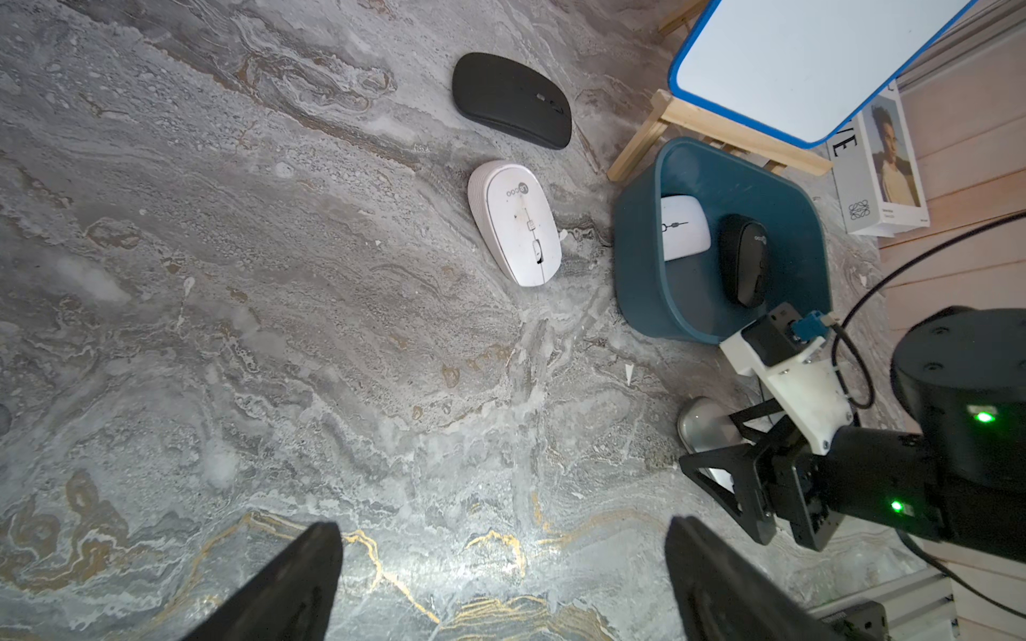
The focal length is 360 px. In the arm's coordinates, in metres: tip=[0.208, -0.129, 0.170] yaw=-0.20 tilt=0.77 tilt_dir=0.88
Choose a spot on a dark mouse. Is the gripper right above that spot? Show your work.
Dark mouse: pixel (504, 94)
Spot straight below the gripper: (404, 453)
Error right in the picture ≈ 0.062 m
Error up in the picture ≈ 0.261 m
Picture right, in the arm's axes = (cos(yaw), sin(yaw)) = (cos(-0.20), sin(-0.20)) = (0.980, -0.199)
Picture up, in the arm's axes = (-sin(yaw), cos(yaw)) = (0.199, 0.980)
Move = error right * picture right + error up * picture up = 0.062 * (0.980, -0.199) + 0.261 * (0.199, 0.980) = (0.113, 0.243) m
Target = tip + move = (0.208, -0.129) + (0.113, 0.243) = (0.321, 0.114) m
Length of the move = sqrt(0.113^2 + 0.243^2) = 0.268 m
Lined up (within 0.02 m)? 0.268 >= 0.02, so no
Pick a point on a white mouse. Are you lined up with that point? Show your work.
White mouse: pixel (511, 210)
Spot straight below the gripper: (404, 453)
Error right in the picture ≈ 0.064 m
Error up in the picture ≈ 0.162 m
Picture right, in the arm's axes = (cos(yaw), sin(yaw)) = (cos(-0.20), sin(-0.20)) = (0.980, -0.199)
Picture up, in the arm's axes = (-sin(yaw), cos(yaw)) = (0.199, 0.980)
Move = error right * picture right + error up * picture up = 0.064 * (0.980, -0.199) + 0.162 * (0.199, 0.980) = (0.095, 0.146) m
Target = tip + move = (0.208, -0.129) + (0.095, 0.146) = (0.303, 0.017) m
Length of the move = sqrt(0.095^2 + 0.146^2) = 0.174 m
Lined up (within 0.02 m)? 0.174 >= 0.02, so no
